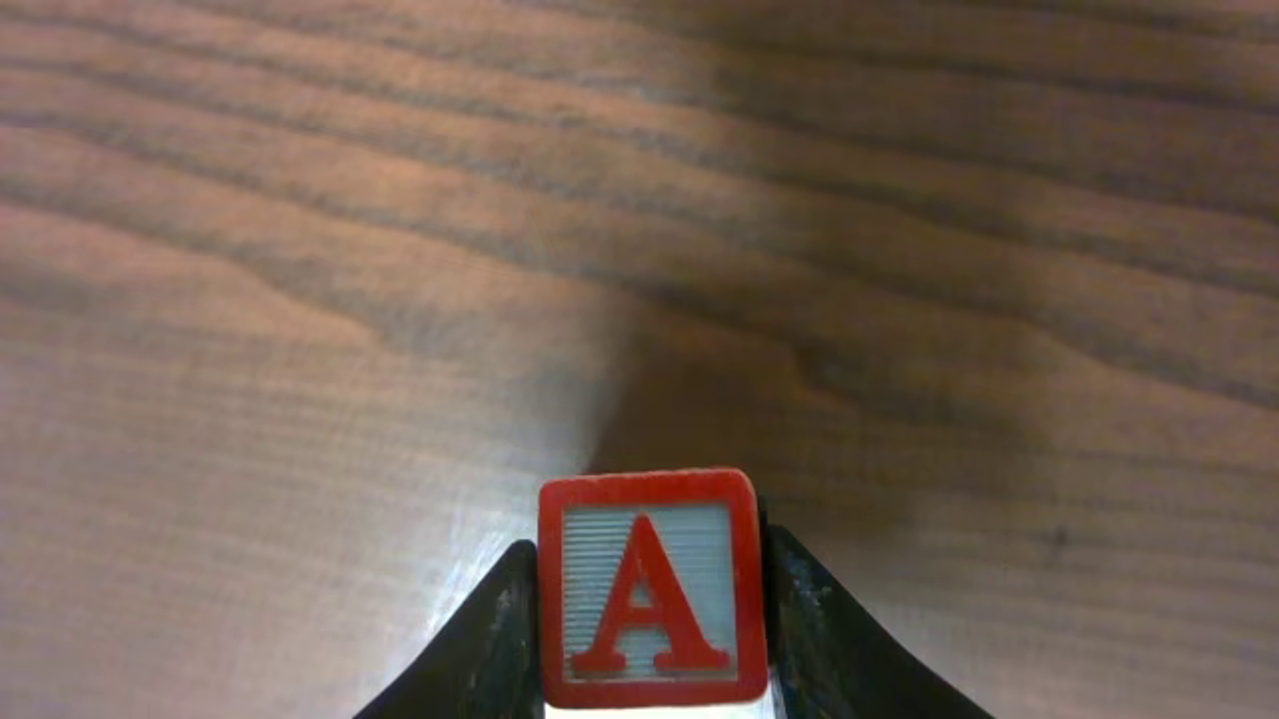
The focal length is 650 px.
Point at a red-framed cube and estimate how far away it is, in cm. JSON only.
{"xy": [650, 582], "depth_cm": 8.3}
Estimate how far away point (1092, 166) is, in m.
0.111
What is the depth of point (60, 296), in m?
0.134
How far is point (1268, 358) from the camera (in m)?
0.107
